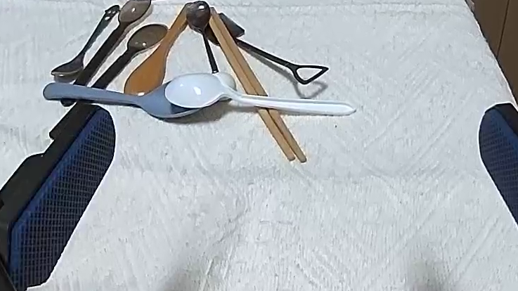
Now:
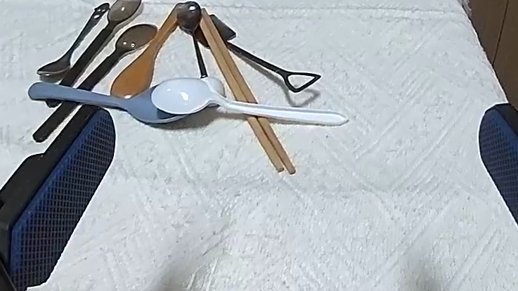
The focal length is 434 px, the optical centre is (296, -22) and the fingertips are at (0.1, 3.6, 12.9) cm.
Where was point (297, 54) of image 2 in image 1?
[304, 49]
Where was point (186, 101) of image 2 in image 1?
[199, 95]
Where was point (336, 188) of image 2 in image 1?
[345, 174]
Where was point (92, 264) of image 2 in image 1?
[111, 255]
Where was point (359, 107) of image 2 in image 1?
[366, 98]
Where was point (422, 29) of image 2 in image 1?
[425, 22]
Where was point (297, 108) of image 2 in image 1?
[306, 100]
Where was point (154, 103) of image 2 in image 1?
[168, 98]
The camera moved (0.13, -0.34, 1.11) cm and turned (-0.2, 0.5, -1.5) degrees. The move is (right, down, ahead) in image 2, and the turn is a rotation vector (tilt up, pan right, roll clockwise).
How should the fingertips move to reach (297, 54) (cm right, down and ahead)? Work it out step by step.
In image 1: (304, 49)
Lens distortion: small
With the camera's turn undone = (304, 49) rotated by (0.2, -0.5, 1.5) degrees = (298, 48)
Shift in y = 48 - 54 = -6 px, too small to triangulate
Estimated depth ≈ 34.7 cm
Right of the camera = (x - centre x) · depth / focal length = (297 - 296) · 34.7 / 434 = 0.1 cm
Down from the camera = (y - centre y) · depth / focal length = (54 - (-22)) · 34.7 / 434 = 6.1 cm
Offset = (right, down, depth) - fingertips = (0.1, 6.1, 34.7) - (0.1, 3.6, 12.9) = (0.0, 2.5, 21.8) cm
Between the fingers? no
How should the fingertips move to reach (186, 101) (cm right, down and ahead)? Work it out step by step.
In image 1: (199, 95)
Lens distortion: small
With the camera's turn undone = (199, 95) rotated by (0.2, -0.5, 1.5) degrees = (192, 91)
Shift in y = 91 - 101 = -10 px
Pixels from centre = 91 - (-22) = 113 px
Depth = (focal length · move down - pixels from centre · move ahead) / shift = (434 · (-0.34) - 113 · 1.11) / (-10) = (-147.56 - 125.43) / (-10) = -272.99 / (-10) = 27.3 cm
Right of the camera ≈ -7.3 cm
Down from the camera ≈ 8.1 cm
Offset = (right, down, depth) - fingertips = (-7.3, 8.1, 27.3) - (0.1, 3.6, 12.9) = (-7.4, 4.5, 14.4) cm
Between the fingers? no
